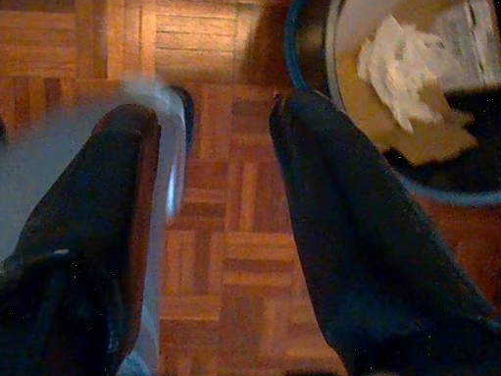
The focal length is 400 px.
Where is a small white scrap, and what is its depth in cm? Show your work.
Pixel: (404, 59)
Endpoints: (380, 98), (444, 44)
Apparent size = sqrt((444 - 380)**2 + (98 - 44)**2) = 84 px
Actual size ~ 10.2 cm
Distance = focal length * actual size / apparent size = 400 * 10.2 / 84 = 48.6 cm
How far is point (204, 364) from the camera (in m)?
0.73
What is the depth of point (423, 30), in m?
0.48
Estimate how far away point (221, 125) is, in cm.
65.1
